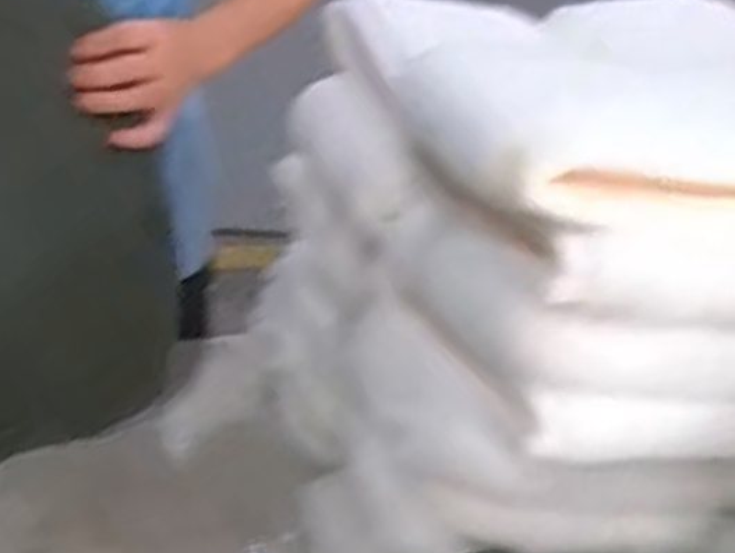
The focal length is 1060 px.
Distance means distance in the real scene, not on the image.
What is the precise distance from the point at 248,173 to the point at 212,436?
0.336m

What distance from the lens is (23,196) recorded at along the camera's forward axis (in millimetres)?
871

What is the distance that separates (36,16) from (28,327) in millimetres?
281

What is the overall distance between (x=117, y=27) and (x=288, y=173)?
0.221 metres

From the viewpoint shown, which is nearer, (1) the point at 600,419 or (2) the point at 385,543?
(1) the point at 600,419

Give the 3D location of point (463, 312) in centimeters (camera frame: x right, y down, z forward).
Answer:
(6.3, 2.3, 71.2)

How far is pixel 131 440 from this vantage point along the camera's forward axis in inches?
40.34

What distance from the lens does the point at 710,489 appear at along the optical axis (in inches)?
29.96

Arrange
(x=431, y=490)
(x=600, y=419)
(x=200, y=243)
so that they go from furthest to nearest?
(x=200, y=243) → (x=431, y=490) → (x=600, y=419)

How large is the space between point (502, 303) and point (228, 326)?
1.998 feet

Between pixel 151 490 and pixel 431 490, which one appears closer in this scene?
pixel 431 490

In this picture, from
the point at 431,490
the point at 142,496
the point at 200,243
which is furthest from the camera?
the point at 200,243

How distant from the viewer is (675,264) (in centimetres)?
67.4

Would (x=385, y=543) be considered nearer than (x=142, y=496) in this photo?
Yes

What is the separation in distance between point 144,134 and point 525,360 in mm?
399

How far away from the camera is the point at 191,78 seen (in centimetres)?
91.9

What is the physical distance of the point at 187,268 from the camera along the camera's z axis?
1.209 meters

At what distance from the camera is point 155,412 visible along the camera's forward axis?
110.6 cm

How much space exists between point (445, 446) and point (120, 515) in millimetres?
376

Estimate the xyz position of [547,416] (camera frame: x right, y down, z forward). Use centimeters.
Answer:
(10.7, 8.4, 65.3)

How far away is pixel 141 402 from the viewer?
1015 mm

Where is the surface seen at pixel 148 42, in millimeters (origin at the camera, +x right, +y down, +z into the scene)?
(-184, -197, 871)

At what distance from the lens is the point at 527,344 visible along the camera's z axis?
2.198 ft
